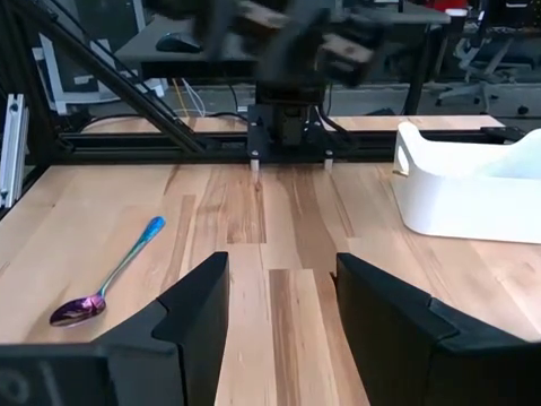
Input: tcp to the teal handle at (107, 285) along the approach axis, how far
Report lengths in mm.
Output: 201 mm
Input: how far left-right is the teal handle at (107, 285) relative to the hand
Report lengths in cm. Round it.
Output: 15 cm left
